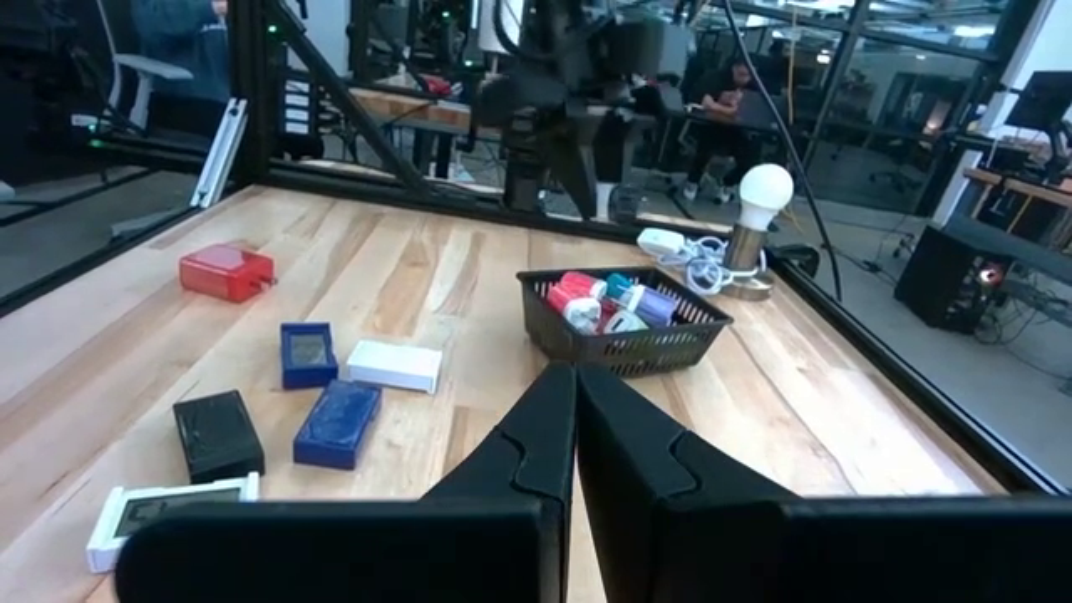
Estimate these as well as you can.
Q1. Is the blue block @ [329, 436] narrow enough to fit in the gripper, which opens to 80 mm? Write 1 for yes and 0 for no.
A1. 1

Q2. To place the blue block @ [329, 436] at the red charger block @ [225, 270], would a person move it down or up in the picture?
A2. up

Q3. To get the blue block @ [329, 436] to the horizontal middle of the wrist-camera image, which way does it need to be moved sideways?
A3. right

